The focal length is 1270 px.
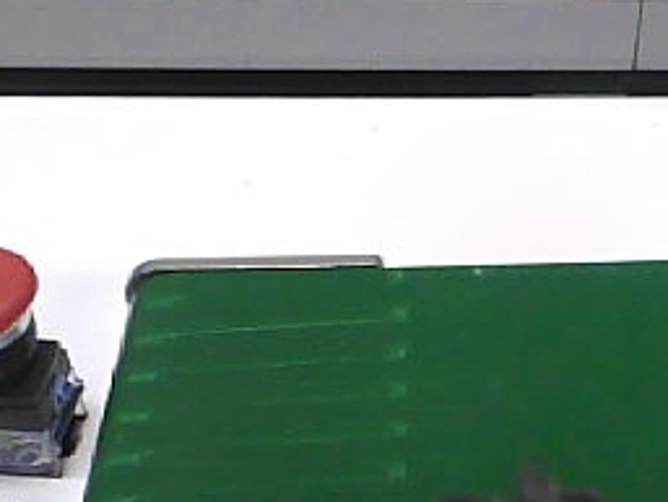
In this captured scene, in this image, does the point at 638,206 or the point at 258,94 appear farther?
the point at 258,94

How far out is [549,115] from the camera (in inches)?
22.57

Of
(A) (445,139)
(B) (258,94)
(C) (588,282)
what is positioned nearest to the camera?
(C) (588,282)

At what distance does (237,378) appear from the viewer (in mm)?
377

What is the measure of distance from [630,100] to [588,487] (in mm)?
289

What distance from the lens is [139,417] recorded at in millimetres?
370

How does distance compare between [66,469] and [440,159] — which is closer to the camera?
[66,469]

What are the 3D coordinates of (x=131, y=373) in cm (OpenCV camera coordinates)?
(-5.8, 3.6, 38.4)

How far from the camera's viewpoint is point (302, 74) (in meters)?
0.60

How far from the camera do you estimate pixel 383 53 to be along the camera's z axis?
0.59m

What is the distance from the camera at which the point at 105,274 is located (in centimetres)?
51.6

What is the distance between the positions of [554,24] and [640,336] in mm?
229

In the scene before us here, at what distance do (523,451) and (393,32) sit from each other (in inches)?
10.92

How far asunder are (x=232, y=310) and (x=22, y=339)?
68mm

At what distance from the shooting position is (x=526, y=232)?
1.692 feet

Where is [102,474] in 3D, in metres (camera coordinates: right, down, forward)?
(-0.062, 0.061, 0.357)

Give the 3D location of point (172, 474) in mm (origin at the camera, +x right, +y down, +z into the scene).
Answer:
(-43, 61, 353)

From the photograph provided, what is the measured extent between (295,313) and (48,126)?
237mm

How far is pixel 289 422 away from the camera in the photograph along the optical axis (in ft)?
1.19

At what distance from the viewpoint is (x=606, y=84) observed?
1.926ft

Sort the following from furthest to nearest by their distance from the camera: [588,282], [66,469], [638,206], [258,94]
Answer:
1. [258,94]
2. [638,206]
3. [66,469]
4. [588,282]

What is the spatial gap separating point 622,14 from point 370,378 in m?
0.26

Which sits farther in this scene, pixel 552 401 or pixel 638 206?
pixel 638 206
